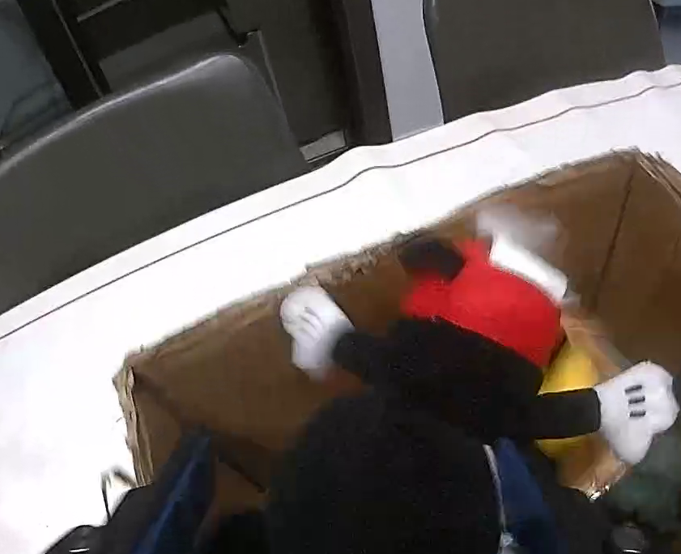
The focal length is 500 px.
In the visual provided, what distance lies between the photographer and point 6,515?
28.5 cm

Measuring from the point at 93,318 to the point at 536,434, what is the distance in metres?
0.384

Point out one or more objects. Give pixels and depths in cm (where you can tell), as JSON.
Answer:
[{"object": "black plush toy", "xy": [402, 460]}, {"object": "open cardboard box", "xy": [645, 215], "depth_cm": 19.7}]

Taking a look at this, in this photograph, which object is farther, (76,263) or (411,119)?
(411,119)

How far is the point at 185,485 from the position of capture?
0.305 feet

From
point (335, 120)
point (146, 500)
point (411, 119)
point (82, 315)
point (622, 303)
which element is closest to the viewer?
point (146, 500)

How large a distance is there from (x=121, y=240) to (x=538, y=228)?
38.3cm

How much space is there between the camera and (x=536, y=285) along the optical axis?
11.7 cm

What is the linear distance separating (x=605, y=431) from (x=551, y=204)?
10.6 centimetres

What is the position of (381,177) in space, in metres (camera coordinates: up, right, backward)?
(0.086, 0.035, -0.425)

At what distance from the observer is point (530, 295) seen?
0.377 ft

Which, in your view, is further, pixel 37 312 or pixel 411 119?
pixel 411 119

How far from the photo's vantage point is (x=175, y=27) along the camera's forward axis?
105.44 inches

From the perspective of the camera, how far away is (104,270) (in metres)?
0.424

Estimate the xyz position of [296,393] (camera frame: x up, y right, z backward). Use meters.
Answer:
(-0.050, -0.019, -0.209)

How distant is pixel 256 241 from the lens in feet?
1.335

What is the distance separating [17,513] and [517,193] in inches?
15.29

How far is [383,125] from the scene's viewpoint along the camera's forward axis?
4.722 ft
